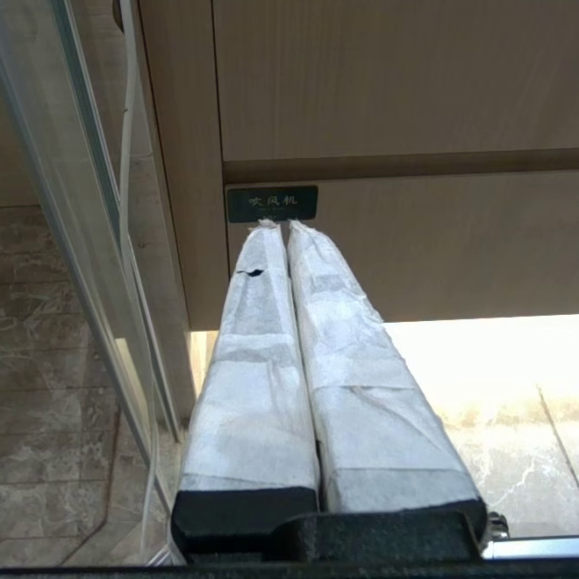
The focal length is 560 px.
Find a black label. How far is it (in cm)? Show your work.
Location: (273, 202)
Edges: (226, 205), (317, 203)
Apparent size = sqrt((317 - 226)^2 + (205 - 203)^2) = 91 px
Actual size: about 10.1 cm
Depth = focal length * actual size / apparent size = 560 * 10.1 / 91 = 62.2 cm
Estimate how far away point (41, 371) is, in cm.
96.4
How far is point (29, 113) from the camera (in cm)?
25.7
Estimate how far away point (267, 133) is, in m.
0.548
